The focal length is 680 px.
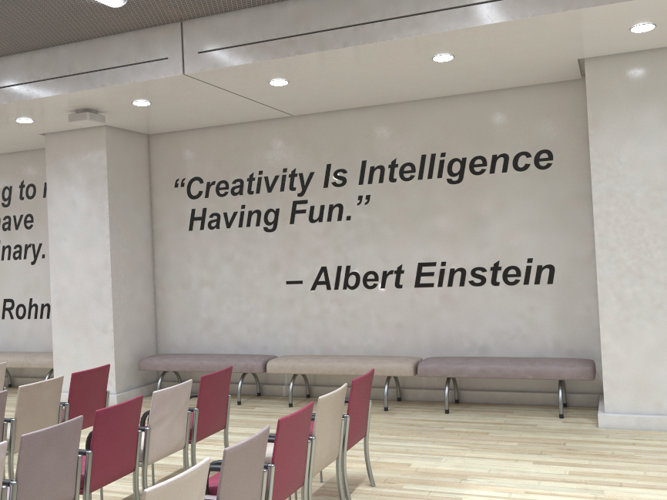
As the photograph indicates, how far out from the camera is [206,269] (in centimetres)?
912

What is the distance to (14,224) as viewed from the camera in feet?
34.2

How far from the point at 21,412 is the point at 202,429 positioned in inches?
53.7

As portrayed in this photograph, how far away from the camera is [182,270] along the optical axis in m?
9.27

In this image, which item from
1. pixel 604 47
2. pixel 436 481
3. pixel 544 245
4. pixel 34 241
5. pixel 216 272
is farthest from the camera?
pixel 34 241

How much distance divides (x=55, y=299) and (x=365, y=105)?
15.5 feet

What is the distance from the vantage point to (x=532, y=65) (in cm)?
656

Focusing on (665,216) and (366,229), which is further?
(366,229)

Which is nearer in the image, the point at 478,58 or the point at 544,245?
the point at 478,58

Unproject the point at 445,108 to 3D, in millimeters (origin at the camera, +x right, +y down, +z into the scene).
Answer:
(1297, -1640, 7835)

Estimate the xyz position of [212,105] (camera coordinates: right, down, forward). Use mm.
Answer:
(-1378, -1638, 7765)

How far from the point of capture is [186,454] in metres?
5.15

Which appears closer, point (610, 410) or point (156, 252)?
point (610, 410)

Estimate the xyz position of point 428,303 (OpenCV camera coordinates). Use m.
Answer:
(1.11, 0.63, 7.95)

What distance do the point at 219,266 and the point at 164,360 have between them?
4.50 ft

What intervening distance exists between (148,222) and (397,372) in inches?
162

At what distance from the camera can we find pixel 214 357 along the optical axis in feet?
28.0

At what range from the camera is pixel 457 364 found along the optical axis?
7289 mm

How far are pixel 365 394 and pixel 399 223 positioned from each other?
3.43 metres

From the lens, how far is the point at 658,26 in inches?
217

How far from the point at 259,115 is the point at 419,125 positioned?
197cm

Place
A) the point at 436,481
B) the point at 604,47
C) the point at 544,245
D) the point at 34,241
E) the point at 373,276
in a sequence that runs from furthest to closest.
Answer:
1. the point at 34,241
2. the point at 373,276
3. the point at 544,245
4. the point at 604,47
5. the point at 436,481

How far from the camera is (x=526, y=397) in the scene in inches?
295
